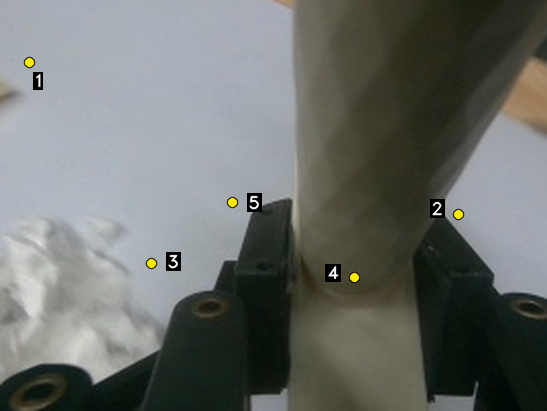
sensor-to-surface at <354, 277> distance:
3.1 inches.
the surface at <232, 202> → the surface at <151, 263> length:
2.1 inches.
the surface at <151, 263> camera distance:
8.7 inches.
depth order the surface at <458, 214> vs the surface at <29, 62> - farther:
The surface at <29, 62>.
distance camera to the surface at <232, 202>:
9.4 inches.
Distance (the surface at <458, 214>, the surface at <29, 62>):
11.5 inches.
